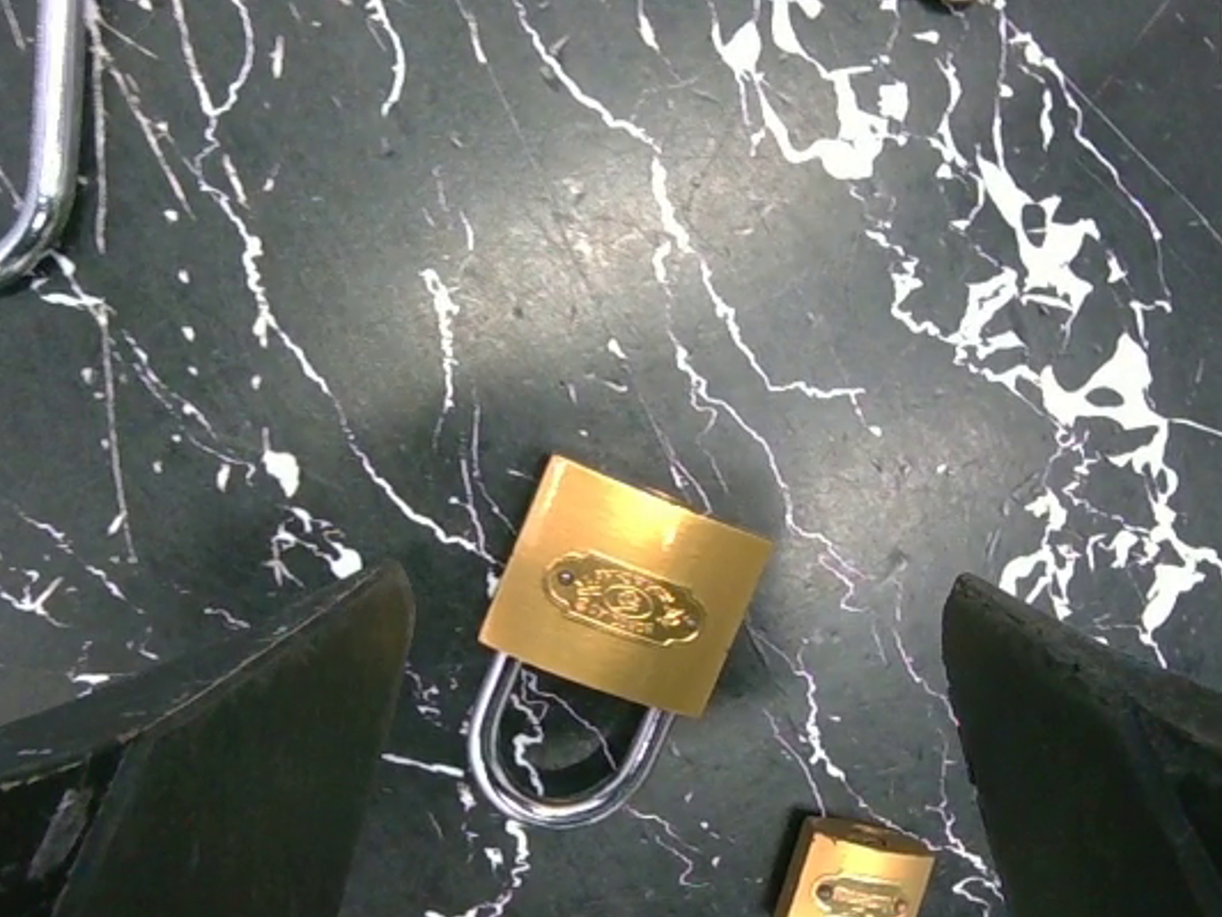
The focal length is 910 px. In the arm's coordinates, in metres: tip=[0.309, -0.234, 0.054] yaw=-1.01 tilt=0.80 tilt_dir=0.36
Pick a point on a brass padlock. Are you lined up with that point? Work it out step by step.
Brass padlock: pixel (623, 594)
Where the gripper would land if lowered vertically: (648, 563)
Error right in the picture: about -0.005 m
Error up in the picture: about -0.005 m
Picture right, in the arm's axes = (cos(yaw), sin(yaw)) = (cos(-1.01), sin(-1.01)) = (0.532, -0.847)
Picture up, in the arm's axes = (-sin(yaw), cos(yaw)) = (0.847, 0.532)
Move = error right * picture right + error up * picture up = -0.005 * (0.532, -0.847) + (-0.005) * (0.847, 0.532) = (-0.007, 0.002) m
Goal = tip + move = (0.309, -0.234) + (-0.007, 0.002) = (0.302, -0.232) m
Distance to move = sqrt((-0.007)^2 + 0.002^2) = 0.007 m
Lined up (within 0.02 m)? 0.007 < 0.02, so yes
